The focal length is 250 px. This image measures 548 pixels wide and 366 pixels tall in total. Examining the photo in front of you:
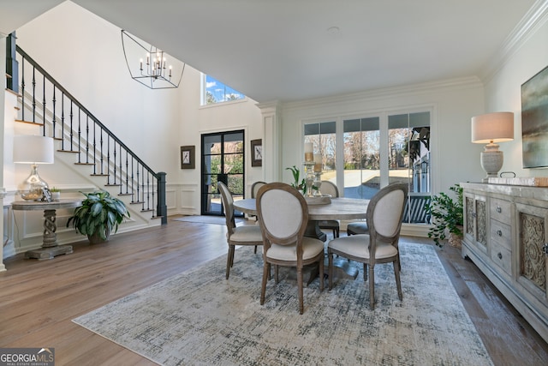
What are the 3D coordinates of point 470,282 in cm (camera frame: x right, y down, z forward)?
(184, 93, 233)

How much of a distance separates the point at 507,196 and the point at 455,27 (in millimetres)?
1829

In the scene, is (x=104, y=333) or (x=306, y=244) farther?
(x=306, y=244)

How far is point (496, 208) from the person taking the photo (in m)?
2.06

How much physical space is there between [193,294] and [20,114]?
3.72 m

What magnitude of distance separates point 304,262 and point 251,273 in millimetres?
894

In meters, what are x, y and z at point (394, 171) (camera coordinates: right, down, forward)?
(2.11, -0.21, 4.38)

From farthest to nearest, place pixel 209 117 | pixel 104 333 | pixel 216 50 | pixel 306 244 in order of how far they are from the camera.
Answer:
pixel 209 117
pixel 216 50
pixel 306 244
pixel 104 333

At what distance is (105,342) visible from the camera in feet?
4.81

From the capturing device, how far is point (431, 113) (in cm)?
413

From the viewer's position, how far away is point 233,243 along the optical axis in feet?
7.85

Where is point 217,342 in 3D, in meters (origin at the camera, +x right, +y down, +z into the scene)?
(-0.33, 0.93, 1.46)

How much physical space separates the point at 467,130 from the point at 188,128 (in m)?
6.30

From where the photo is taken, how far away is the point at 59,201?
3.07m

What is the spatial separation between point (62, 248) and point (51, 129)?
6.56 feet

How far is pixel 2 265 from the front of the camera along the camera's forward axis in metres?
2.60

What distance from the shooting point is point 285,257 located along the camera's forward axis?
6.12 ft

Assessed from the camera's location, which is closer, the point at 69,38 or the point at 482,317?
the point at 482,317

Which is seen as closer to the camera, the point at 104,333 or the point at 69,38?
the point at 104,333

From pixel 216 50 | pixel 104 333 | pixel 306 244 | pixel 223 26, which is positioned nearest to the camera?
pixel 104 333

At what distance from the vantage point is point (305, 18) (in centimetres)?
239

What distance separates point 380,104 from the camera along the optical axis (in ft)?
14.6

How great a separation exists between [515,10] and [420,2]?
0.95 meters
